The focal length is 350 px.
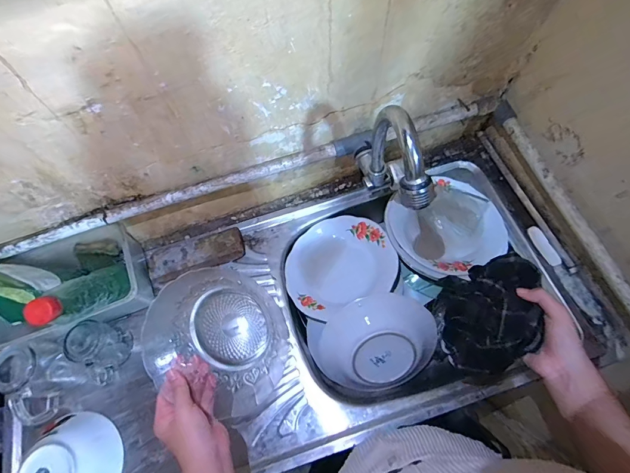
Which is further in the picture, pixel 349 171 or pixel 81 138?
pixel 349 171

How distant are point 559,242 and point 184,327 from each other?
64.5 centimetres

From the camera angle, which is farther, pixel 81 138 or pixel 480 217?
pixel 480 217

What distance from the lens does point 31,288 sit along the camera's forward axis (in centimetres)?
50.4

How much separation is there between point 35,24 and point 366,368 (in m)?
0.611

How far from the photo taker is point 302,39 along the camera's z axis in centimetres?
42.4

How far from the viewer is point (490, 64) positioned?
1.878ft

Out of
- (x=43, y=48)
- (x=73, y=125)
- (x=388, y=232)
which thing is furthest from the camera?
(x=388, y=232)

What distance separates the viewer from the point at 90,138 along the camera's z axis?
1.487 ft

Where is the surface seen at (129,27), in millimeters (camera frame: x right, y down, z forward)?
(-184, -207, 350)

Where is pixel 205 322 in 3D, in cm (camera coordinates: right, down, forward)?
(-14.9, 11.8, 48.2)

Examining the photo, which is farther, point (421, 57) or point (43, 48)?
point (421, 57)

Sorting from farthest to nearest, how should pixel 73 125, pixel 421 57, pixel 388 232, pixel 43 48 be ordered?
pixel 388 232 > pixel 421 57 > pixel 73 125 > pixel 43 48

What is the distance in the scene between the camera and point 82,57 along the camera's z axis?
14.17 inches

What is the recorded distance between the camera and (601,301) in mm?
596

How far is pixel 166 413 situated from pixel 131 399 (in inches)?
8.54

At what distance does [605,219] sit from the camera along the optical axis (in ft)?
1.783

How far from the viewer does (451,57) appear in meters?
0.531

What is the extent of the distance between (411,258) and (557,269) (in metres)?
0.262

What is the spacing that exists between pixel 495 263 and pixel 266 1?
1.352ft

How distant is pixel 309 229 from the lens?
707mm

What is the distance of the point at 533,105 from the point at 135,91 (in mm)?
615

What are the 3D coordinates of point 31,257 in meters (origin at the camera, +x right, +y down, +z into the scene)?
(-0.482, 0.036, 0.602)
